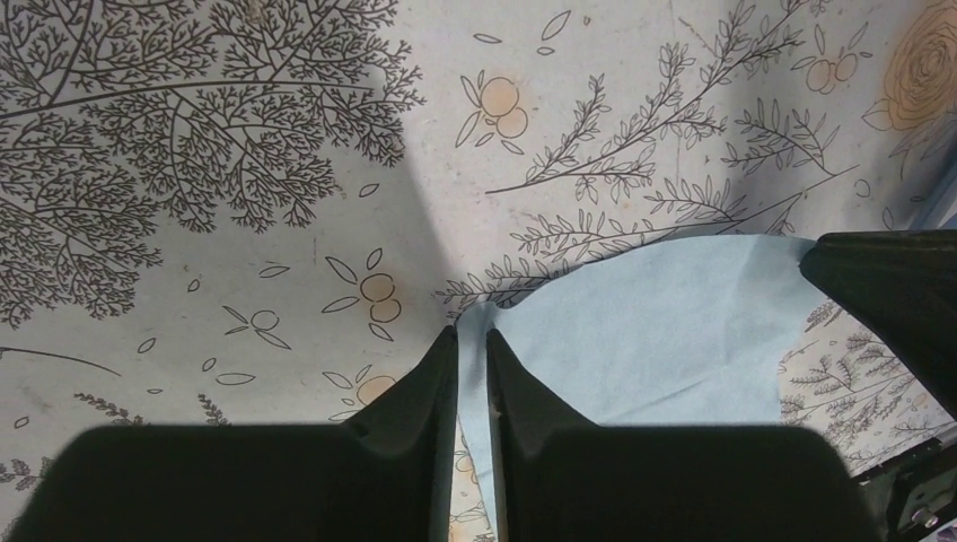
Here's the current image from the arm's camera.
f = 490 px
- distance from fingertips to the light blue cloth at (656, 335): 73 mm
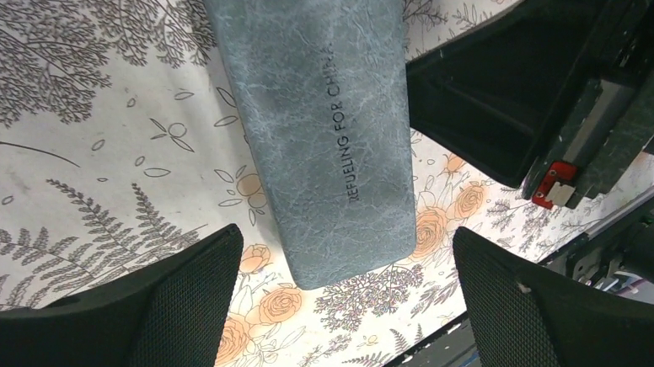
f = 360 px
- distance from fingertips to the grey case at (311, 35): 77 mm
